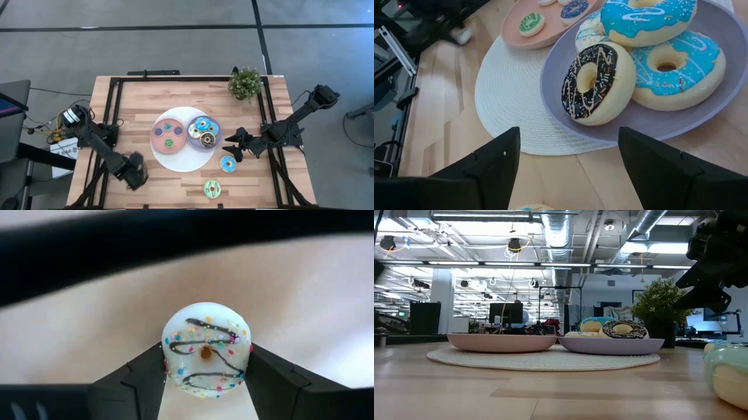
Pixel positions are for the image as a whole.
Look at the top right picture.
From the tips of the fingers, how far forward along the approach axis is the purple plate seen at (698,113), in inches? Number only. 1.8
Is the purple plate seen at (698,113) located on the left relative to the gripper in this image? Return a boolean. False
